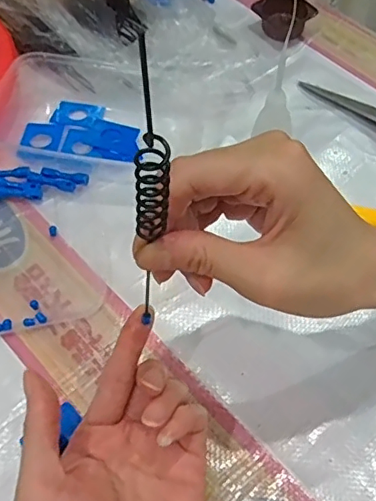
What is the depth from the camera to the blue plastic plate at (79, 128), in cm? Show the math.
Opposite edges: (25, 125), (138, 136)
True size across the line of sight ~ 9.6 cm
Apparent size = sqrt((138 - 25)**2 + (136 - 125)**2) = 114 px
Focal length ~ 530 px
Distance = focal length * true size / apparent size = 530 * 9.6 / 114 = 44.6 cm
